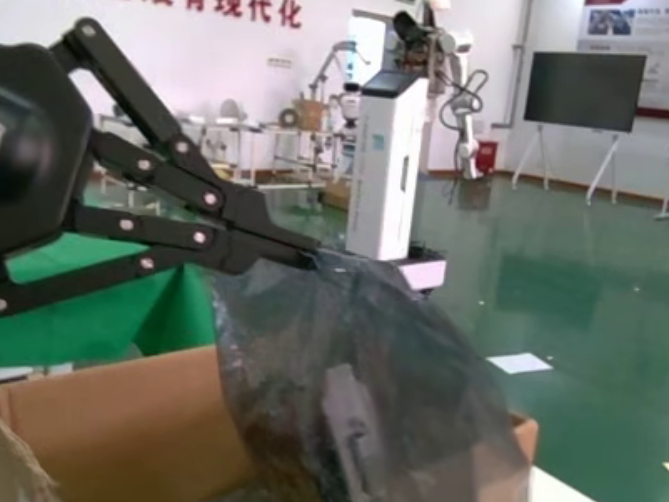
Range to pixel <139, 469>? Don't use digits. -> Fifty-three centimetres
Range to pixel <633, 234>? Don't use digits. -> Five hundred sixty-three centimetres
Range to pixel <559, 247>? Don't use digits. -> Five hundred centimetres
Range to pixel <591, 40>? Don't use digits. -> Six hundred seventy centimetres
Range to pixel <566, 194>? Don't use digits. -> Six hundred ninety-nine centimetres
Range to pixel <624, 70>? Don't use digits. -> Six hundred ten centimetres
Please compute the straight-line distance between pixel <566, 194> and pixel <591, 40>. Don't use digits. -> One hundred fifty-seven centimetres
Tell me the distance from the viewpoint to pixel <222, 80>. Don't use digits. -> Five hundred eighty-five centimetres
